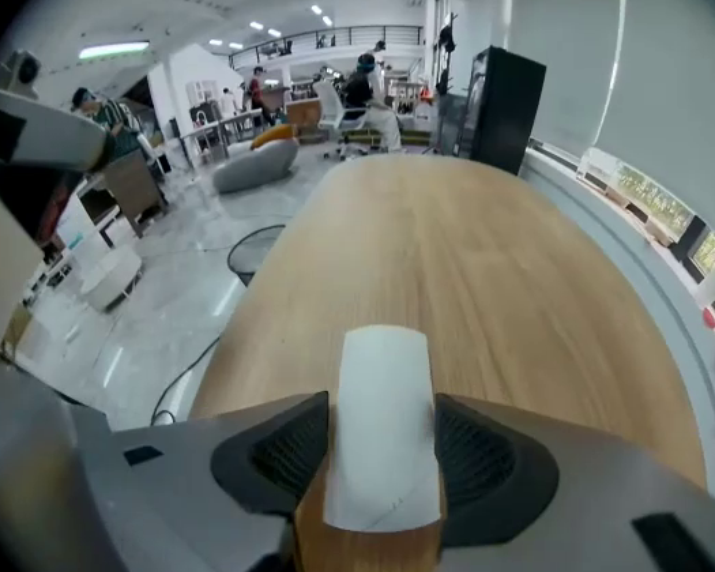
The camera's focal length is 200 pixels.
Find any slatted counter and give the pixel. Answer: not in frame
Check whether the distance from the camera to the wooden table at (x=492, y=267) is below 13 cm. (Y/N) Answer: N
